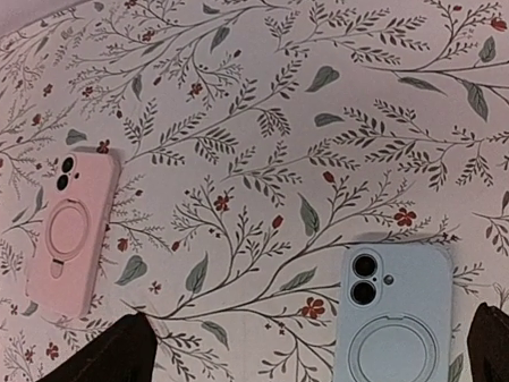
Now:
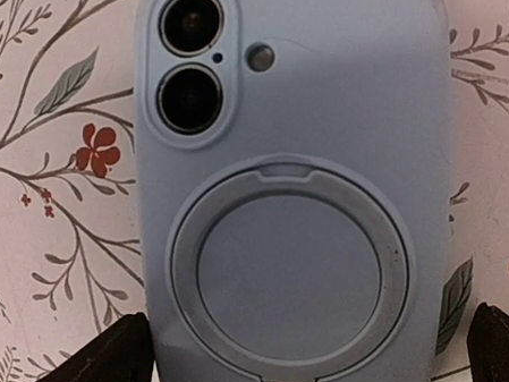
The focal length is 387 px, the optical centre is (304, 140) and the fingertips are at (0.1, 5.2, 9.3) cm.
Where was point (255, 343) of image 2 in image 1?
[378, 381]
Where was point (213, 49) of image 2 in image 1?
[373, 276]
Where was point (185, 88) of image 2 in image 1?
[362, 288]
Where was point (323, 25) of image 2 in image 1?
[410, 270]
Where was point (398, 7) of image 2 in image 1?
[435, 263]
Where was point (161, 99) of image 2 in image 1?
[353, 291]
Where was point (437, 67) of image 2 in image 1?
[447, 283]
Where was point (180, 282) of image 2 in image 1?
[352, 358]
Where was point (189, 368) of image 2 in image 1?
out of view
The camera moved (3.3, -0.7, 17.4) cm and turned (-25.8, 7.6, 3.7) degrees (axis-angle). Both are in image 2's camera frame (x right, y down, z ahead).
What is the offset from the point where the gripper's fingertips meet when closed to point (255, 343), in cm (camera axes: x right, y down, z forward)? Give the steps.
In image 1: (378, 381)
Lens distortion: too large to triangulate
Depth ≈ 8.6 cm
Right of the camera ≈ -1.2 cm
Down from the camera ≈ 5.0 cm
Offset = (right, down, depth) - fingertips = (-1.2, 5.0, 8.6) - (0.1, 5.2, 9.3) = (-1.3, -0.2, -0.7) cm
Between the fingers? yes
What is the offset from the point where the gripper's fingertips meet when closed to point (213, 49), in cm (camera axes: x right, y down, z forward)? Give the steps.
In image 1: (373, 276)
Lens distortion: too large to triangulate
Depth ≈ 8.4 cm
Right of the camera = (x - centre x) * depth / focal length = (213 - 304) * 8.4 / 387 = -2.0 cm
Down from the camera = (y - centre y) * depth / focal length = (49 - 140) * 8.4 / 387 = -2.0 cm
Offset = (right, down, depth) - fingertips = (-2.0, -2.0, 8.4) - (0.1, 5.2, 9.3) = (-2.1, -7.2, -0.9) cm
Between the fingers? no
